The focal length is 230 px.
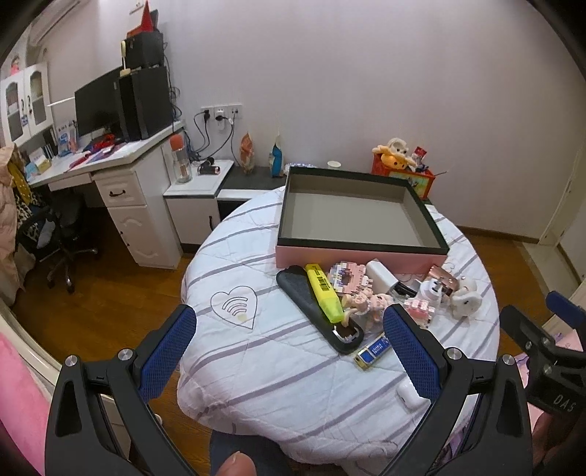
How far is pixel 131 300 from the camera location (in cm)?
103.9

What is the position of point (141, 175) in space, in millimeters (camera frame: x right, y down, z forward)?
(-644, -288, 820)

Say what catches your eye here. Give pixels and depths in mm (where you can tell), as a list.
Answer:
- desk (121, 156): 716 mm
- black monitor (97, 104)

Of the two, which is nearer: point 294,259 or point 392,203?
point 294,259

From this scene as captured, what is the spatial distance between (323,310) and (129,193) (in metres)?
1.002

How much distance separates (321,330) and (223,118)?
1.211 meters

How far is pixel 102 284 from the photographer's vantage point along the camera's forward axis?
1.086m

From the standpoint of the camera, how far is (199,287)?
12.04 inches

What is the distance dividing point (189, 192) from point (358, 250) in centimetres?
95.0

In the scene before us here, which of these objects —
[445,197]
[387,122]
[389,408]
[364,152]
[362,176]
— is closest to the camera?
[389,408]

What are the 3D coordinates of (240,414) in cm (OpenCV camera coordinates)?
(-5.2, 19.2, 19.1)

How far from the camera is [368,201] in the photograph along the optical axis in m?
0.479

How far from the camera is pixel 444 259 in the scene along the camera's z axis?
305 millimetres

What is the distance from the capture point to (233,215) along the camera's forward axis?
0.439 m

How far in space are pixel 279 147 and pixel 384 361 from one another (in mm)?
1083

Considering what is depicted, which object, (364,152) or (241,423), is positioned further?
(364,152)

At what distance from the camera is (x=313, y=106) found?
105.0 cm

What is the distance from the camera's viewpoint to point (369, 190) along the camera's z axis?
485mm
